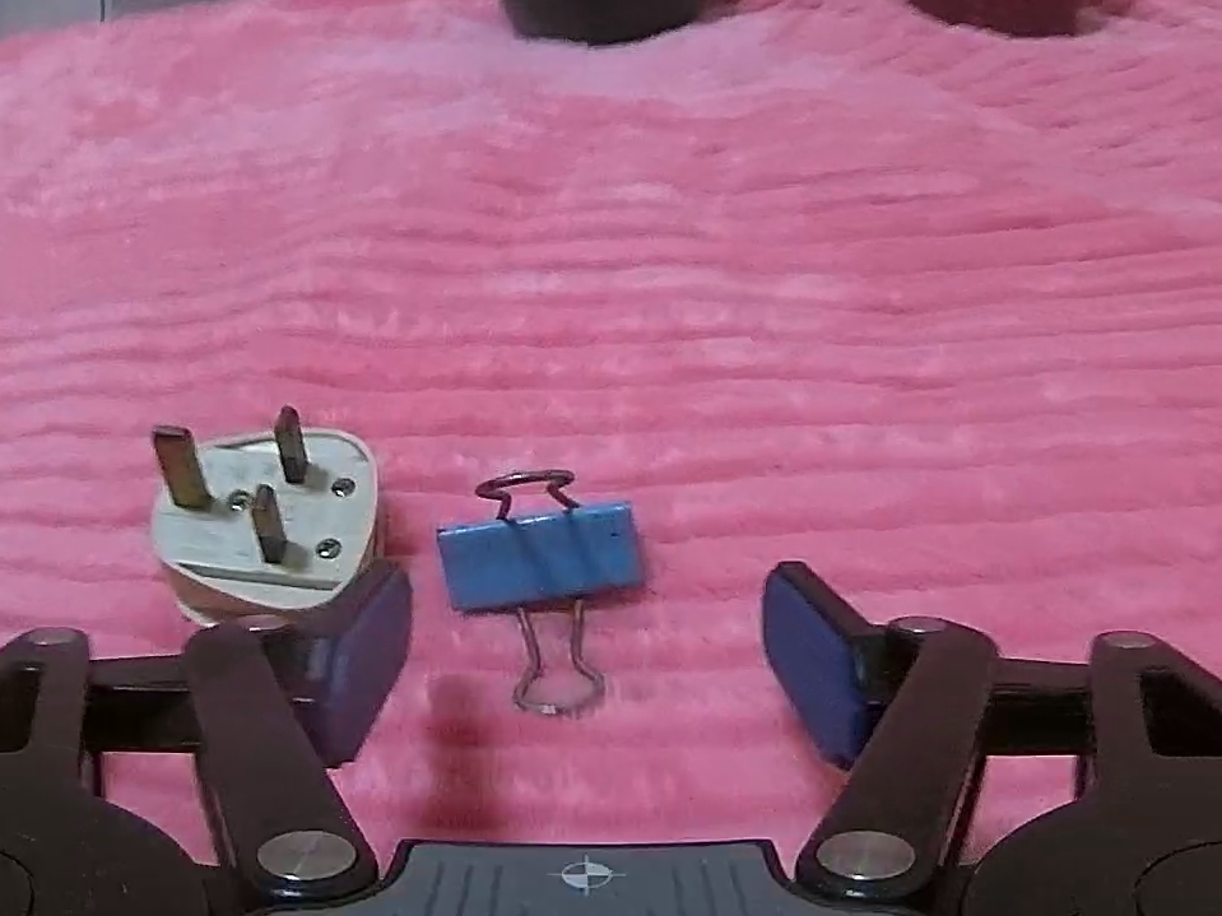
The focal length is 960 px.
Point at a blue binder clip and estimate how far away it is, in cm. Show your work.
Location: (576, 549)
Opposite edges: (461, 611), (642, 575)
Apparent span = sqrt((642 - 461)^2 + (611 - 575)^2) = 185 px
Actual span: about 3.8 cm
Distance from the camera = focal length * actual span / apparent span = 960 * 3.8 / 185 = 19.7 cm
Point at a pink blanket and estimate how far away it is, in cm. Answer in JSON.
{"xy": [1207, 325], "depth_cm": 24.9}
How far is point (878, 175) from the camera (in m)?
0.33
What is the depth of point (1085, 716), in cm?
7.5
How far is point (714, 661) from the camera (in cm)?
17.9
